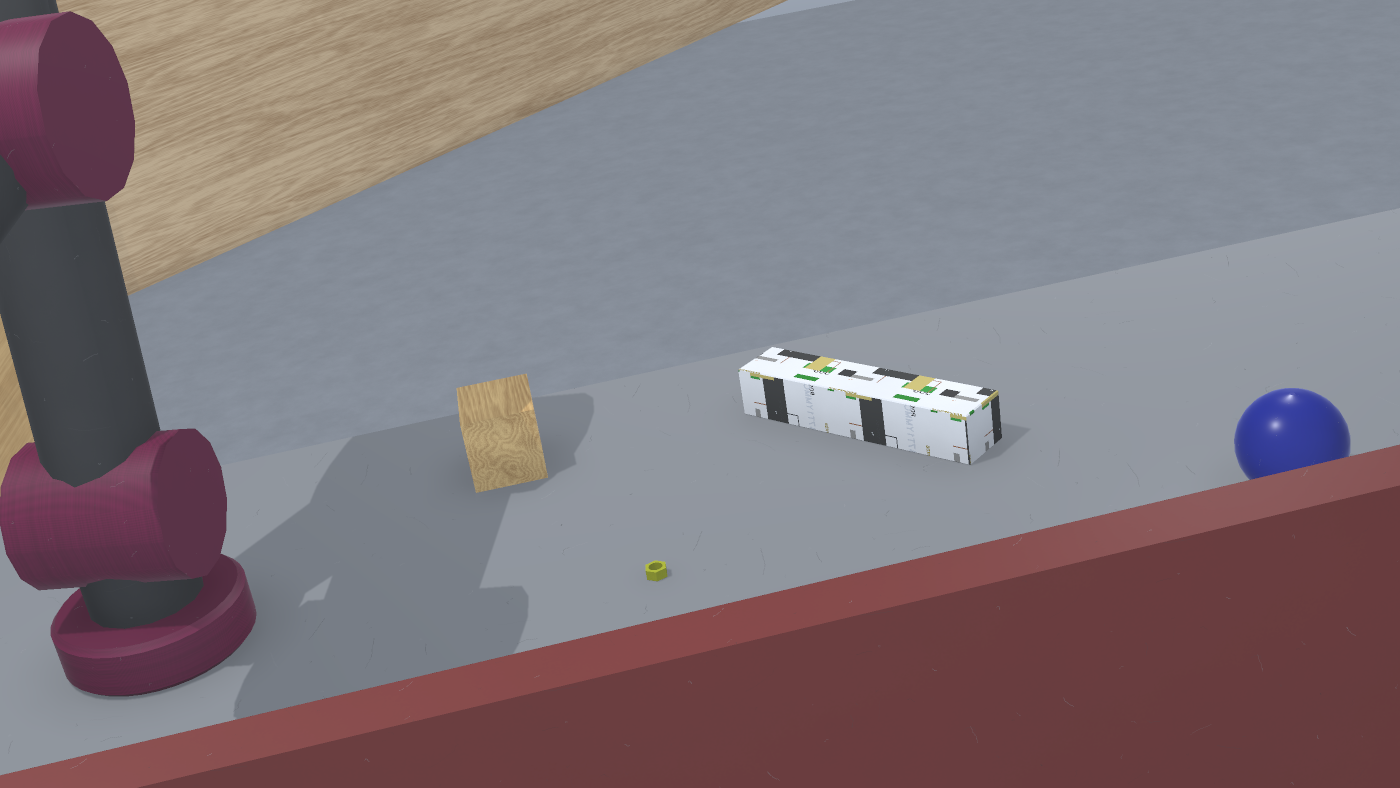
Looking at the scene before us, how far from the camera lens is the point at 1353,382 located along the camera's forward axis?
1.134 meters

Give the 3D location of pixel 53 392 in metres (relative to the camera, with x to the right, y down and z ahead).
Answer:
(-0.372, -0.001, 0.955)

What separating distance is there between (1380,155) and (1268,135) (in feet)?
0.924

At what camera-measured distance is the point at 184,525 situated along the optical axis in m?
0.992

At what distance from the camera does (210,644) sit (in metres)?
1.011

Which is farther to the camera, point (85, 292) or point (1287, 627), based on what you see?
point (85, 292)

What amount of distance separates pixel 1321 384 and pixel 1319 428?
0.177 m

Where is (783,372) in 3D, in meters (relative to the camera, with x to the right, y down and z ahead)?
(0.060, -0.015, 1.195)

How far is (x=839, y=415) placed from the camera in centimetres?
116.6

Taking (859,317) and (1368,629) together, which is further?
(859,317)

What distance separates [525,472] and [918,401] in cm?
28.2

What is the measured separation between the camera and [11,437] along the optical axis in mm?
2315

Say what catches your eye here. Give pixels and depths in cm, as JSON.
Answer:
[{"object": "ball", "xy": [1289, 433], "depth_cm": 97.6}, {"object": "box", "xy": [872, 404], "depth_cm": 114.2}]

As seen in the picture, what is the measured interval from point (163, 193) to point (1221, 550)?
3.790 metres

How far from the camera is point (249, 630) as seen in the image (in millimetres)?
1043

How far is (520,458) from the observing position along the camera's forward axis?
117.4 centimetres

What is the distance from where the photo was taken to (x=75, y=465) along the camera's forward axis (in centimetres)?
96.9
